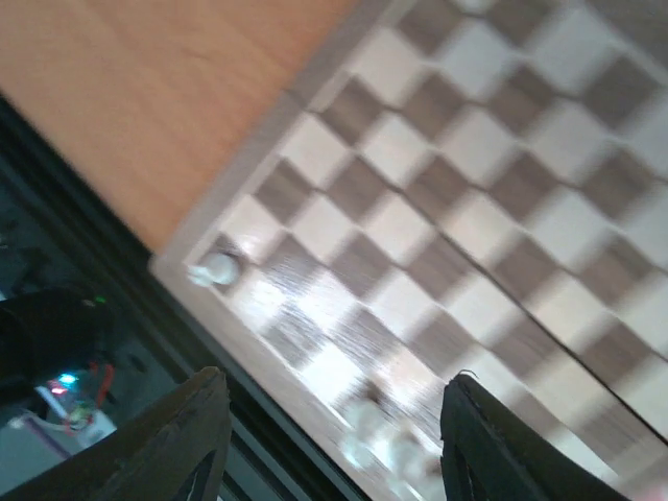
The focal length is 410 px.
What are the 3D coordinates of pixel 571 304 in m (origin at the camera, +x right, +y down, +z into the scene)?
(0.120, 0.028, 0.206)

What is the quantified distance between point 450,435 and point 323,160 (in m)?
0.17

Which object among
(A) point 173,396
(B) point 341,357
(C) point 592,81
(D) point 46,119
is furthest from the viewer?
(D) point 46,119

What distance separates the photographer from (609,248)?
7.82 inches

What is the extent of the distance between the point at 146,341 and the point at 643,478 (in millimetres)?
312

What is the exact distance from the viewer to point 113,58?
0.28 meters

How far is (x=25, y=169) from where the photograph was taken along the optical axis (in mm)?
311

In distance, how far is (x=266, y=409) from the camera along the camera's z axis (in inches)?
11.41

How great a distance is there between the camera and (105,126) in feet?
0.93

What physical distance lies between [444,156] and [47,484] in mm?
202

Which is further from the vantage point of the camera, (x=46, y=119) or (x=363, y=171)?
(x=46, y=119)

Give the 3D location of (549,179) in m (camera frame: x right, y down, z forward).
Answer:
(0.106, -0.035, 0.201)

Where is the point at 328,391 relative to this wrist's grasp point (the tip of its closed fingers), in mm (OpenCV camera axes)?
(-5, 51, 147)

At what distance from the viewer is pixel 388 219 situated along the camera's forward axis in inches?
8.73

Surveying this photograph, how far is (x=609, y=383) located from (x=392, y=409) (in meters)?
0.11

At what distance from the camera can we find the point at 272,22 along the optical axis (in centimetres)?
24.9

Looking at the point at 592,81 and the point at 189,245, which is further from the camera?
the point at 189,245

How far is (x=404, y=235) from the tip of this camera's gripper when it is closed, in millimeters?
137

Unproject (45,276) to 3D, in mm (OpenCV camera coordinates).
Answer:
(-221, 20, 310)

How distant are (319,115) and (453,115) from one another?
0.07 meters

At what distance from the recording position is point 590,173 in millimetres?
197

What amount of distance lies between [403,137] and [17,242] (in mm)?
303

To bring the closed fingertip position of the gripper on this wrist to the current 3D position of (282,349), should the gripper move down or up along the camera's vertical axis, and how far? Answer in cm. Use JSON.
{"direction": "down", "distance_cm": 2.6}

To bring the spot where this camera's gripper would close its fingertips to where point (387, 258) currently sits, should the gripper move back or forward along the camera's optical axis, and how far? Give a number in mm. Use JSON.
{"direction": "forward", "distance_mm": 129}

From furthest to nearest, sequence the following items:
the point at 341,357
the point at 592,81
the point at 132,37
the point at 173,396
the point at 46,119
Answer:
the point at 46,119
the point at 132,37
the point at 341,357
the point at 592,81
the point at 173,396

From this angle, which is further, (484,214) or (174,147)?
(174,147)

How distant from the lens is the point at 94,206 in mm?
315
